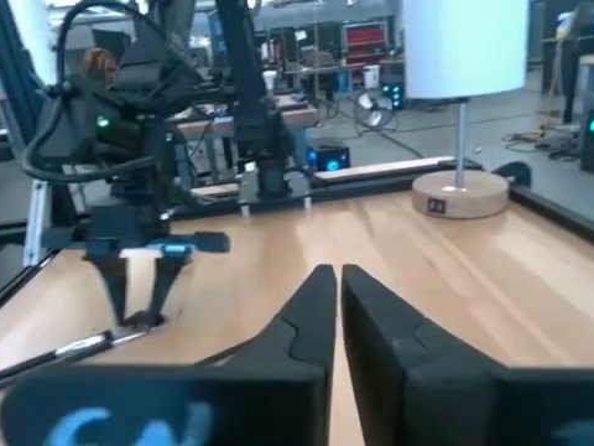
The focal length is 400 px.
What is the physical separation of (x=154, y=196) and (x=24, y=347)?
0.540ft

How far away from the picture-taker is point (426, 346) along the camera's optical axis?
64mm

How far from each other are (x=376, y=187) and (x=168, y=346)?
346 mm

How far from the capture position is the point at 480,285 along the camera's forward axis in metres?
0.340

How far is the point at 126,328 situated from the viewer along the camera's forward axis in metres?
0.338

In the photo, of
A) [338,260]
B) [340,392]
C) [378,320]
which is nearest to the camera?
[378,320]

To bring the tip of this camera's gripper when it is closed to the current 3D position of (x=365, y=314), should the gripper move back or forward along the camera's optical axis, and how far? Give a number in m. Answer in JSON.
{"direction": "back", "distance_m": 0.030}

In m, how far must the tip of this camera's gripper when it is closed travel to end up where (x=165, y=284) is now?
0.256

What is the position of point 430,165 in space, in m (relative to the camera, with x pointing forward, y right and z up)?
(0.595, 0.198, 0.086)

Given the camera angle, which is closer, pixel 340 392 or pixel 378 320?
pixel 378 320

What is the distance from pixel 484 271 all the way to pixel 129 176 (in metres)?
0.316

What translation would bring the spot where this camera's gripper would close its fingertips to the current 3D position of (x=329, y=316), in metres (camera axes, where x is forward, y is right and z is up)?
(-0.032, -0.005, 0.000)

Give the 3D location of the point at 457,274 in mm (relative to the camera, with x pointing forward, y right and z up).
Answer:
(358, 143, -46)

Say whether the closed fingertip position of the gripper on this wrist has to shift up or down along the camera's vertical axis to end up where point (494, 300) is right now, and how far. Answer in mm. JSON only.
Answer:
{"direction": "down", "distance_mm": 44}

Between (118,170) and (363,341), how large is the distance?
0.280 m

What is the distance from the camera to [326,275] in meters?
0.099

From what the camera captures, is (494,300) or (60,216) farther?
(60,216)

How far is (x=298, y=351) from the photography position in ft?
0.204

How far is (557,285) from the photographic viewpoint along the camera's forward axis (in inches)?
13.00

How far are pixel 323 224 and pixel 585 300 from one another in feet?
0.869

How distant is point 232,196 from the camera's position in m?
0.558

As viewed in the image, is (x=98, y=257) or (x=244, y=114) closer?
(x=98, y=257)

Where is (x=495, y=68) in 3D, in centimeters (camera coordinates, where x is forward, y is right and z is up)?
(42.2, 21.1, 16.4)

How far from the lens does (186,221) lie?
547 mm

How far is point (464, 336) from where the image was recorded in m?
0.287

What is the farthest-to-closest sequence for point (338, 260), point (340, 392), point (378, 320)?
point (338, 260) → point (340, 392) → point (378, 320)

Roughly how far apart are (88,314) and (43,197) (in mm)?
190
